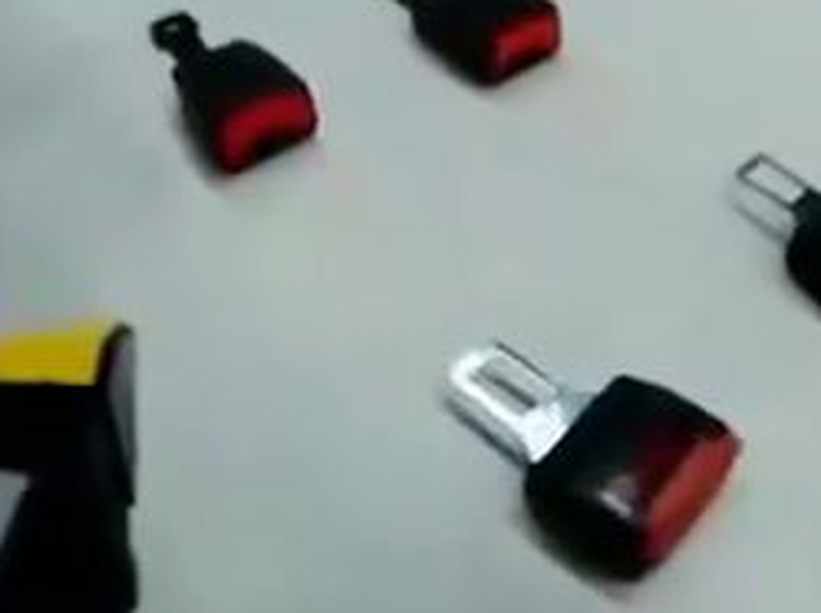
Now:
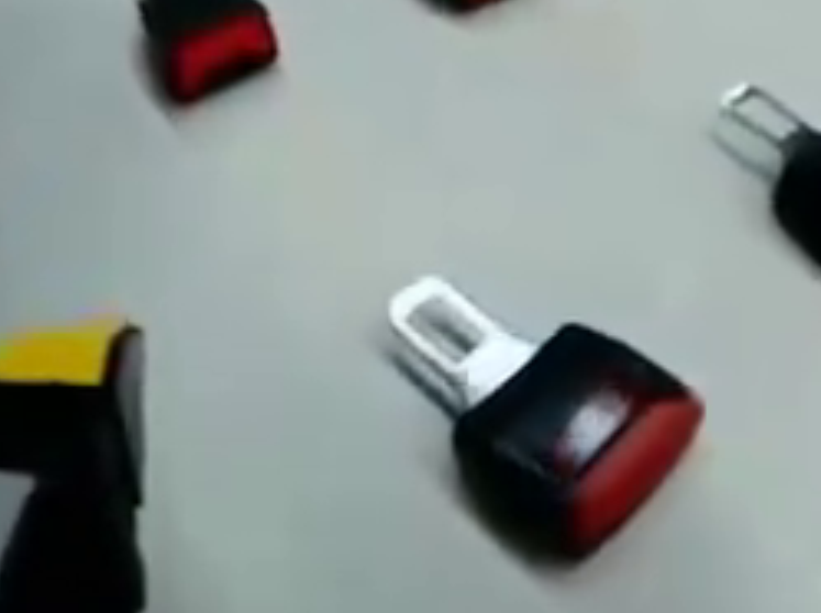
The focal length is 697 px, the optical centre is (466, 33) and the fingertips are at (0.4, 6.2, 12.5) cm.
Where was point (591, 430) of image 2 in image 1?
[651, 465]
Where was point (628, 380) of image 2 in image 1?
[677, 422]
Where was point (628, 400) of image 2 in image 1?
[679, 439]
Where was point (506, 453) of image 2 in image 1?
[576, 491]
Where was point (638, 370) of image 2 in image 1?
[684, 413]
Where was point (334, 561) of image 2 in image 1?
[418, 599]
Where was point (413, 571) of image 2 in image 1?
[491, 602]
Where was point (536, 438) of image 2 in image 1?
[603, 476]
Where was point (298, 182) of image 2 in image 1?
[348, 251]
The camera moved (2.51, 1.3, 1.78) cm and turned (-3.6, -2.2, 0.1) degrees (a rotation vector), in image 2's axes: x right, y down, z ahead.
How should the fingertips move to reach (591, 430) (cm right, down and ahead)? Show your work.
In image 1: (651, 465)
Lens distortion: too large to triangulate
Estimated depth ≈ 13.7 cm
Right of the camera ≈ 2.8 cm
Down from the camera ≈ 8.9 cm
Offset = (right, down, depth) − fingertips = (2.8, 8.9, 13.7) − (0.4, 6.2, 12.5) = (2.4, 2.7, 1.2) cm
Between the fingers? no
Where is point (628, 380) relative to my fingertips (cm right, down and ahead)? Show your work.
In image 1: (677, 422)
Lens distortion: too large to triangulate
Estimated depth ≈ 14.6 cm
Right of the camera ≈ 3.8 cm
Down from the camera ≈ 8.2 cm
Offset = (right, down, depth) − fingertips = (3.8, 8.2, 14.6) − (0.4, 6.2, 12.5) = (3.4, 2.0, 2.1) cm
Between the fingers? no
